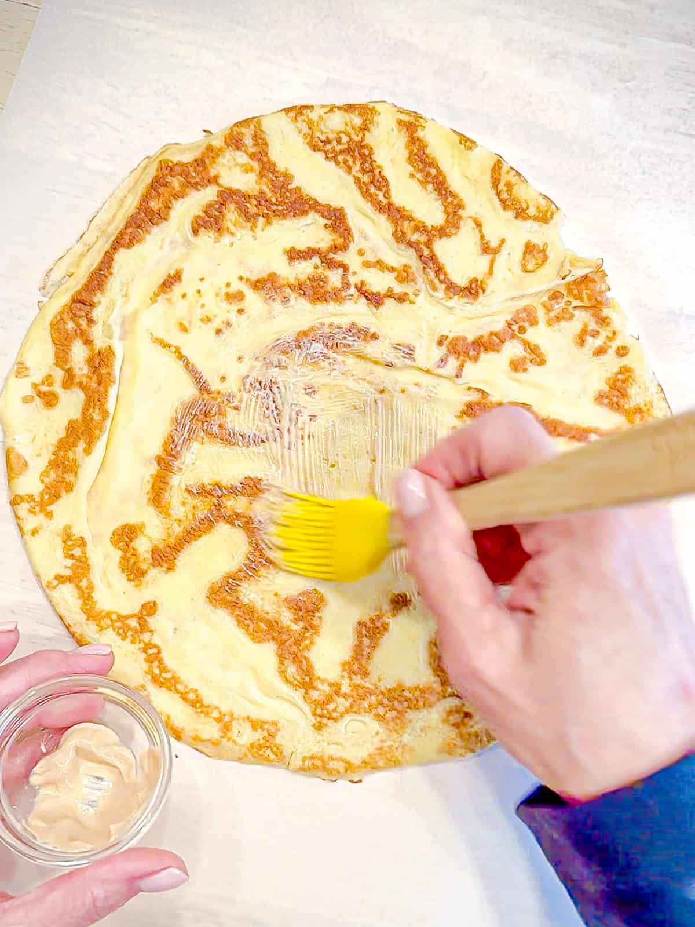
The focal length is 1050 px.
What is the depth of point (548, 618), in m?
0.312
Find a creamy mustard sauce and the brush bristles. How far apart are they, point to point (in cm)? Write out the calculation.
Creamy mustard sauce: at (89, 789), depth ≈ 35.0 cm
Brush bristles: at (326, 535), depth ≈ 36.6 cm
Gap across the image ≈ 11.5 cm
Depth gap = 36.6 - 35.0 = 1.6 cm
Distance = √(gap across the image² + depth gap²) = √(11.5² + 1.6²) = 11.6 cm
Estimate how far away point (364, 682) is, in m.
0.378
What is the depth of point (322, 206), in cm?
38.9
